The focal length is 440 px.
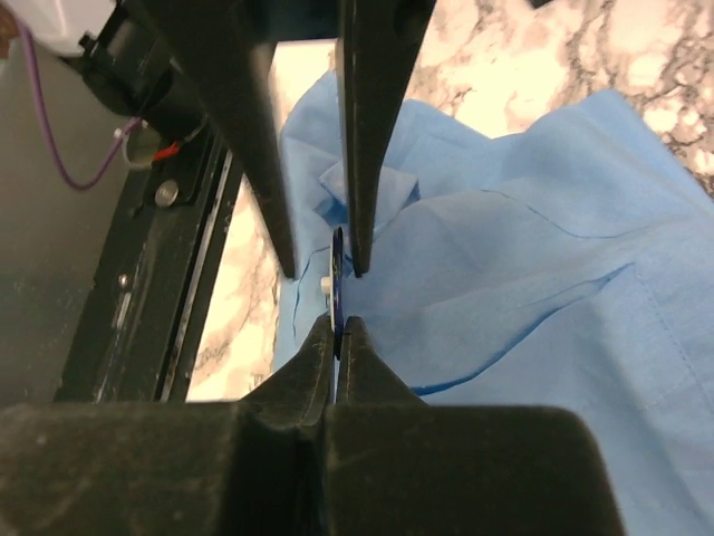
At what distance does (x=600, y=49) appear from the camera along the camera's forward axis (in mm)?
346

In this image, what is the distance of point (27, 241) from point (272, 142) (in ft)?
1.895

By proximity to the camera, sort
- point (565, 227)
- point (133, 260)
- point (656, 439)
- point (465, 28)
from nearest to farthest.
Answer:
point (656, 439), point (565, 227), point (465, 28), point (133, 260)

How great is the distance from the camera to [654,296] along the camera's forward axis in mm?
257

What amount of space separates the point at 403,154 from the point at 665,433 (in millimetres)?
267

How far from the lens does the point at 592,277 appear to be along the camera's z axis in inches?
10.57

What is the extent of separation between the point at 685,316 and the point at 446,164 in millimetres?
193

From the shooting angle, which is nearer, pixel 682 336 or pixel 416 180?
pixel 682 336

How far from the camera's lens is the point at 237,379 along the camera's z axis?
368 millimetres

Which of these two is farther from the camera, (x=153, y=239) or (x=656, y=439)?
(x=153, y=239)

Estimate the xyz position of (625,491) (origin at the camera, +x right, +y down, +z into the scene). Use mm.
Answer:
(148, 123, 241)

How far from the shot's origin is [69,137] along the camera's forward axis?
0.576m

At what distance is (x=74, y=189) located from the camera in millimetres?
535

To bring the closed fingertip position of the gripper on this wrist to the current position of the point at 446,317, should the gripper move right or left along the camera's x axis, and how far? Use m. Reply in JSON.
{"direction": "right", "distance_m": 0.062}

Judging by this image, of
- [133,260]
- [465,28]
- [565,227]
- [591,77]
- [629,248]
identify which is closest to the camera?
[629,248]

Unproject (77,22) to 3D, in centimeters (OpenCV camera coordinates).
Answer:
(-21.9, -19.2, 33.6)

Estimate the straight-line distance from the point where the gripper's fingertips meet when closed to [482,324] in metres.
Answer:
0.155

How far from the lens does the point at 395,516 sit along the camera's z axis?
2.9cm

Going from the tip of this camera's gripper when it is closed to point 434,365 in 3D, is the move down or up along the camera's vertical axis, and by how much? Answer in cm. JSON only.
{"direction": "down", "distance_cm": 4.1}

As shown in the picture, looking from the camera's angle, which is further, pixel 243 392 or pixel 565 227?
pixel 243 392

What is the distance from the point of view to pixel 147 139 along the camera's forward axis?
50.9cm

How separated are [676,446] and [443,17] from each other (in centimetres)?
39.3

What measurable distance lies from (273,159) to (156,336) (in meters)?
0.359

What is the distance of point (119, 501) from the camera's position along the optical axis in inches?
1.18

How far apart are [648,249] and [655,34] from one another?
0.629 feet

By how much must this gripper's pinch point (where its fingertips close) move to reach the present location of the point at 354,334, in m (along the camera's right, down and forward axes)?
(0.004, -0.002, -0.025)

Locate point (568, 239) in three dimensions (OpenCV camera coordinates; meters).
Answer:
(0.136, -0.020, 0.285)
